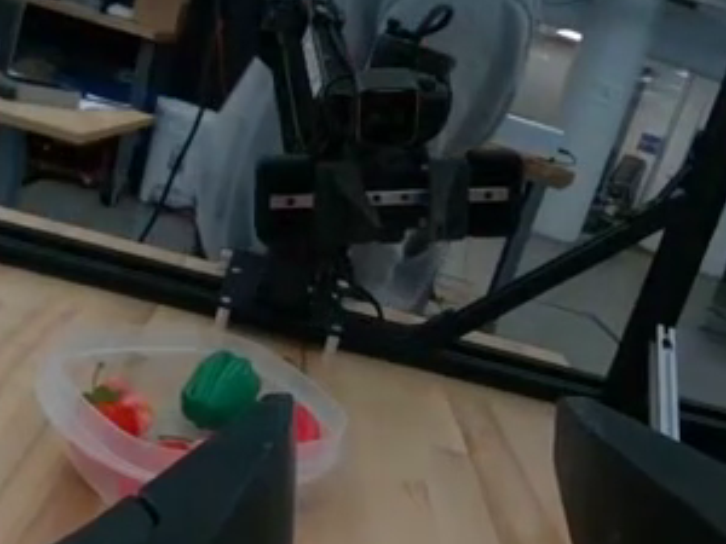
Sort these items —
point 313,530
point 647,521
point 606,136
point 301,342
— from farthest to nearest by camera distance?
point 606,136 > point 301,342 > point 313,530 > point 647,521

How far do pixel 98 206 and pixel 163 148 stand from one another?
1.487 ft

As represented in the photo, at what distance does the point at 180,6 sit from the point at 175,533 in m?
4.071

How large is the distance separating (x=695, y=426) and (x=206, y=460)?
82.2cm

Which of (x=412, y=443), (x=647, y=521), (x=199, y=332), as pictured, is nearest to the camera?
(x=647, y=521)

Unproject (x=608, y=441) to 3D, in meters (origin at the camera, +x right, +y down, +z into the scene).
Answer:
(0.028, 0.020, 0.090)

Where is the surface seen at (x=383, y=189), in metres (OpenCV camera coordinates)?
(0.014, -0.057, 0.552)

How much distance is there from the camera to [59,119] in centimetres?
194.1

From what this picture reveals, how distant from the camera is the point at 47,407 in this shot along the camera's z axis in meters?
0.420

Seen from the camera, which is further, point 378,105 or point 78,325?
point 78,325

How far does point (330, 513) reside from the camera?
1.553 ft

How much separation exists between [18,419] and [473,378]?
450mm

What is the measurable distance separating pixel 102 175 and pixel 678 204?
3481 mm

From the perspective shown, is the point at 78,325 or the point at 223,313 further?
the point at 223,313

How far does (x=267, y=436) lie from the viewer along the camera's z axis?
0.295 ft

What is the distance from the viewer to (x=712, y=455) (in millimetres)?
817

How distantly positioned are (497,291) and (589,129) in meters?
4.725

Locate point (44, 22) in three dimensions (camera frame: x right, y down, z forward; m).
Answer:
(-1.539, -1.202, 3.805)

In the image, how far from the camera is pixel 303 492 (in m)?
0.490

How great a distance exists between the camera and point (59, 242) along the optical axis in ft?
2.554

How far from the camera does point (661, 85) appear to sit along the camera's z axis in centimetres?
513.3

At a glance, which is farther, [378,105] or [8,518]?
[378,105]

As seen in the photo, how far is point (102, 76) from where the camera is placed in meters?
3.890
